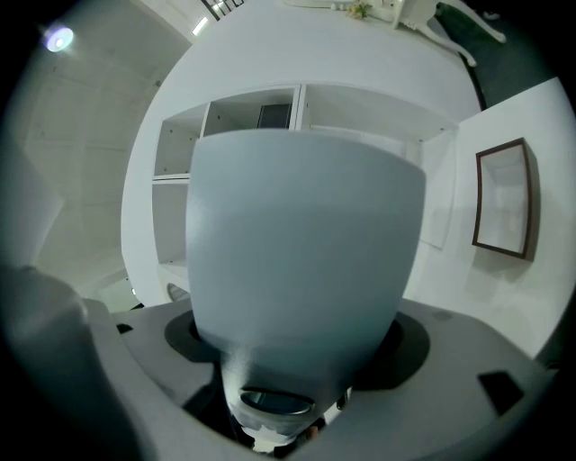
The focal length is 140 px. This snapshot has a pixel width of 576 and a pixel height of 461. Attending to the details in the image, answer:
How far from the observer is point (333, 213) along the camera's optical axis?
0.035 meters

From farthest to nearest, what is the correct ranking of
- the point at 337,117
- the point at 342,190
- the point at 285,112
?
1. the point at 337,117
2. the point at 285,112
3. the point at 342,190

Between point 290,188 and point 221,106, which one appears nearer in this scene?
point 290,188

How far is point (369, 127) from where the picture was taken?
0.415 m

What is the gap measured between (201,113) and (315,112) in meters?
0.440

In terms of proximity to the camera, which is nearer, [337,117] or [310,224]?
[310,224]

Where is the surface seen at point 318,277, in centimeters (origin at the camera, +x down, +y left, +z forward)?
(1.5, -0.8, 3.8)

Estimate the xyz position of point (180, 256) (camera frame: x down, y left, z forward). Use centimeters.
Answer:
(16.3, 61.5, 63.5)

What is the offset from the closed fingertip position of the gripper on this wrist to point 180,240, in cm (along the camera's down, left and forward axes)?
(2.4, 60.1, 52.7)

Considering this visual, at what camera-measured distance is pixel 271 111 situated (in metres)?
0.311

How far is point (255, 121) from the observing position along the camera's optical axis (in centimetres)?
46.0

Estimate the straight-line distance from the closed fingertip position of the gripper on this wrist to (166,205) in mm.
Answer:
741

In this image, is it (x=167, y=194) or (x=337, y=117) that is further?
(x=167, y=194)

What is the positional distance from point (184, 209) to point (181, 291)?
0.423m

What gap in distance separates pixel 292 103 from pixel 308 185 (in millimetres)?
404

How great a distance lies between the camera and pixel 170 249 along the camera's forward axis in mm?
576

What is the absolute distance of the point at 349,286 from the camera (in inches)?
1.53

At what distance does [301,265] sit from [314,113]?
0.565 m

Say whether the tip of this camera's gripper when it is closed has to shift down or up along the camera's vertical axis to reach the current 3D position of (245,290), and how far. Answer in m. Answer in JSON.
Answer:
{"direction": "up", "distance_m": 0.033}

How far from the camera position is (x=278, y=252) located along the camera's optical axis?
0.123ft

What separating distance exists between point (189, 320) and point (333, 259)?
81 mm

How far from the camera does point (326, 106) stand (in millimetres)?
358

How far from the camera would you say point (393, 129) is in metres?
0.376

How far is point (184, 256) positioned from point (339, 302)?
868 millimetres

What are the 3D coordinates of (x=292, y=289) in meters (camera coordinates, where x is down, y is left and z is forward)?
(0.019, 0.000, 0.038)

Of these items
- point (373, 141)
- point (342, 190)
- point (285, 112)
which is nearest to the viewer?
point (342, 190)

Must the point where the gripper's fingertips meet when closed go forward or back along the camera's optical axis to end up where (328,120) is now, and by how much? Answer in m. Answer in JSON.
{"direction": "forward", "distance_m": 0.328}
